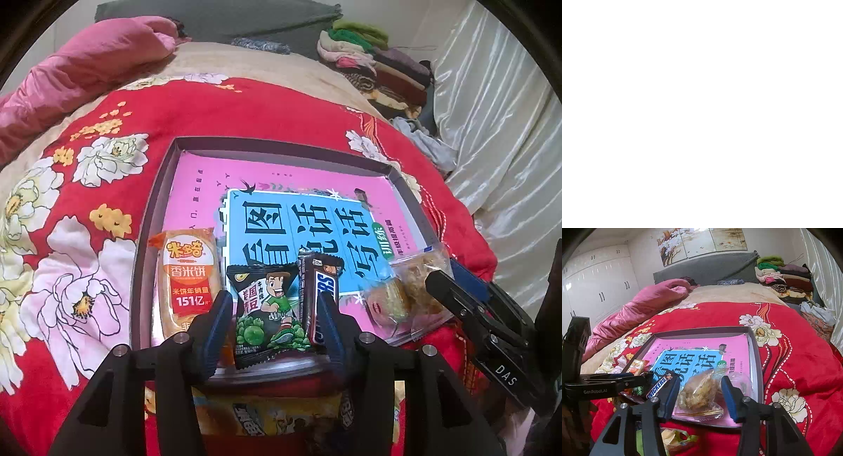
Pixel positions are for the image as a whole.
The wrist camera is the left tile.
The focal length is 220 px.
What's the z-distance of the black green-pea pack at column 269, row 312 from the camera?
The black green-pea pack at column 269, row 312 sits 12.4 cm from the camera.
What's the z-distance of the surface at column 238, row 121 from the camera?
The surface at column 238, row 121 sits 30.0 cm from the camera.
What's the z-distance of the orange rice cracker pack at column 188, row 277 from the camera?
The orange rice cracker pack at column 188, row 277 sits 12.7 cm from the camera.
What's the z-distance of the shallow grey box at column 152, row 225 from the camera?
The shallow grey box at column 152, row 225 sits 14.9 cm from the camera.
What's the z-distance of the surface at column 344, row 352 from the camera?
The surface at column 344, row 352 sits 7.1 cm from the camera.
